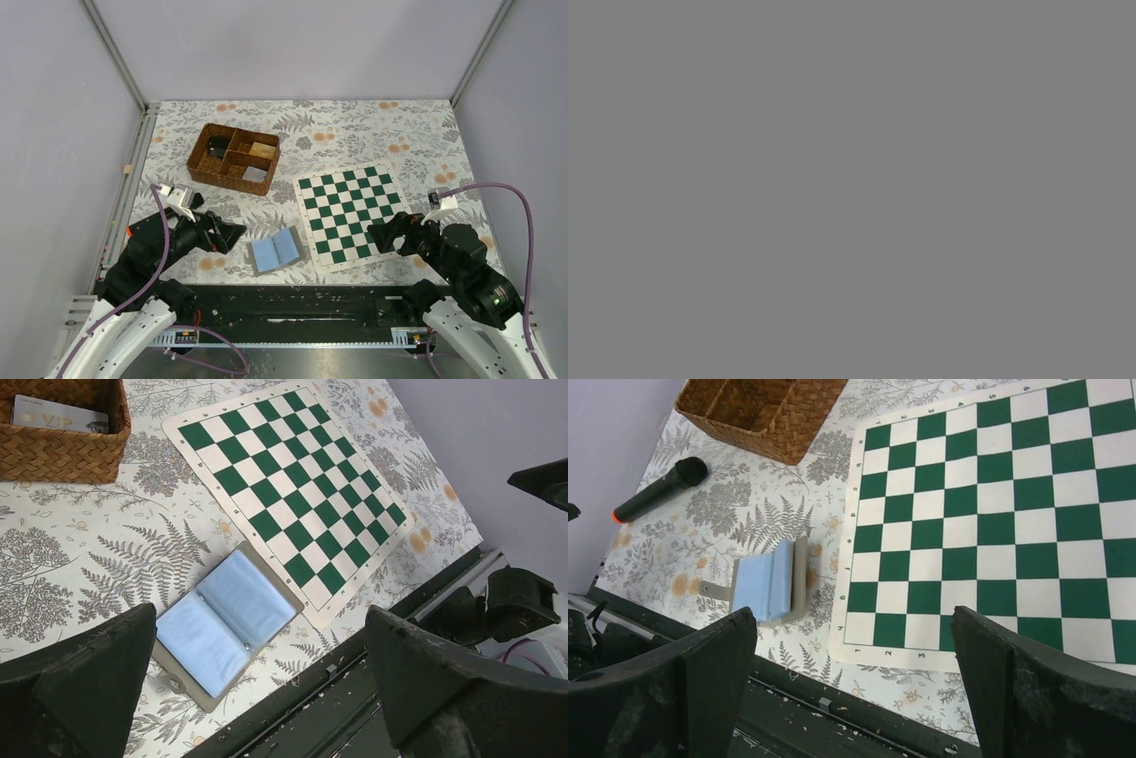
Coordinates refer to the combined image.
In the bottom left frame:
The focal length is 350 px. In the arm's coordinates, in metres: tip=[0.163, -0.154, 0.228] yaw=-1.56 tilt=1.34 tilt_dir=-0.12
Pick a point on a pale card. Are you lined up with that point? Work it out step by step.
Pale card: at (59, 417)
Going straight down, the gripper lands at: (146, 674)
Offset right in the image: about -0.127 m
Offset up in the image: about 0.245 m
Image right, in the arm's axes = (cos(yaw), sin(yaw)) = (cos(-1.56), sin(-1.56)) = (0.011, -1.000)
Image up, in the arm's axes = (-sin(yaw), cos(yaw)) = (1.000, 0.011)
Move = offset right * image right + offset up * image up = -0.127 * (0.011, -1.000) + 0.245 * (1.000, 0.011) = (0.244, 0.130) m
Target = tip + move = (0.163, -0.154) + (0.244, 0.130) = (0.407, -0.024) m
Length of the move = sqrt(0.244^2 + 0.130^2) = 0.276 m
Lined up (within 0.02 m)? 0.276 >= 0.02, so no
